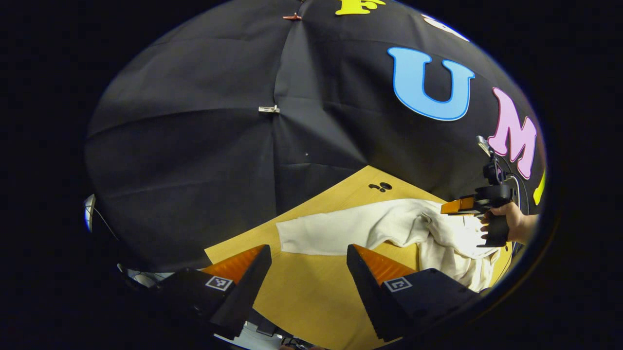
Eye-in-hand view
Comparing point <266, 185> with point <243, 99>, the nearer to the camera is point <243, 99>.
The range offset of point <385, 208> beyond point <214, 268> is 37 cm.
Relative to the camera, point <275, 81> is deeper than point <227, 280> by 49 cm.
Point <332, 230> lies at roughly 35 cm from the camera.
